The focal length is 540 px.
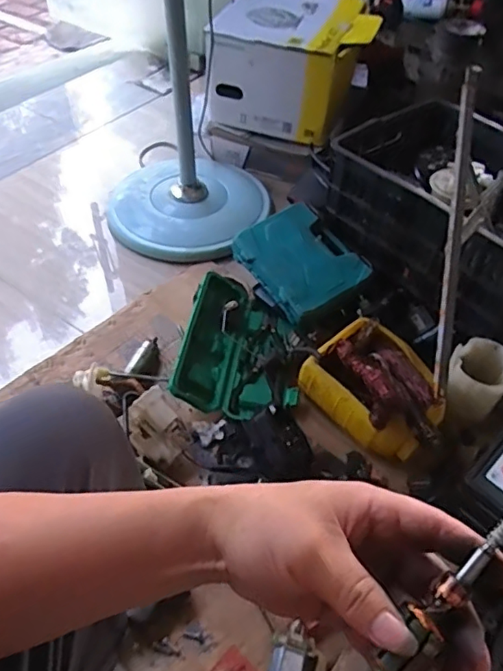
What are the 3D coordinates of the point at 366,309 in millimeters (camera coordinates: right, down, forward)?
(219, -49, 1030)

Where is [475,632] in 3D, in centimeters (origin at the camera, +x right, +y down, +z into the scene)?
(10.6, 14.1, 26.1)

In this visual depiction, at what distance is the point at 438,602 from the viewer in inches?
10.40

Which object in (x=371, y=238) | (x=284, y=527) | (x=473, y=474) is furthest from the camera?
(x=371, y=238)

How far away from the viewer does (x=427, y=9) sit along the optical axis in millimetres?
1512

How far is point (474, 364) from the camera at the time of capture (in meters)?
0.94

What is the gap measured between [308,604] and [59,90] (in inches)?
72.16

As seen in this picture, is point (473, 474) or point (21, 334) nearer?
point (473, 474)

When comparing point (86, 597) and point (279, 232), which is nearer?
point (86, 597)

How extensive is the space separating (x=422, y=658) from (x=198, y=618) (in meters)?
0.55

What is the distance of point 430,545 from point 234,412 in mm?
667

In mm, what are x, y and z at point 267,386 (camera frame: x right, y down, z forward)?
(29, 92, 973)

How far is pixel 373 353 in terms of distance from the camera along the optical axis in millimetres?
929

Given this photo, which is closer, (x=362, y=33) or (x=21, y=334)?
(x=21, y=334)

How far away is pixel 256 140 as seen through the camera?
4.534 feet

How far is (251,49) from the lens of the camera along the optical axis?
1.21 metres

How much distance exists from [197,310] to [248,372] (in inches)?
5.78

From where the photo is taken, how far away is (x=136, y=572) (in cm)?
30.7

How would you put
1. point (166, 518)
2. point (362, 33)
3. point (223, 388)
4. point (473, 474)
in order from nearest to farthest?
point (166, 518) < point (473, 474) < point (223, 388) < point (362, 33)

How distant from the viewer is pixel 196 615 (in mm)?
736

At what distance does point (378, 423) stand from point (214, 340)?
334mm

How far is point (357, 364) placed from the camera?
0.89m

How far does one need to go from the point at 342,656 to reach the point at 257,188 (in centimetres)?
100.5
